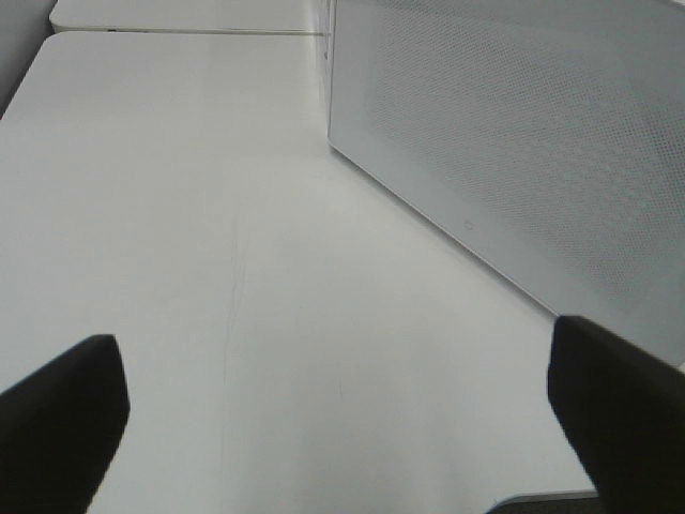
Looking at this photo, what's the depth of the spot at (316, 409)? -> 37.6 cm
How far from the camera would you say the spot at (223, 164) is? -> 54.0 cm
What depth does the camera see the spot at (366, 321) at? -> 42.5 cm
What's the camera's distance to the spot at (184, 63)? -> 65.8 cm
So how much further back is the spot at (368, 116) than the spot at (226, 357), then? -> 8.3 cm
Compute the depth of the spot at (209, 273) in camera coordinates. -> 45.0 cm
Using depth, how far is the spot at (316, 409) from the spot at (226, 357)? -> 8.0 cm
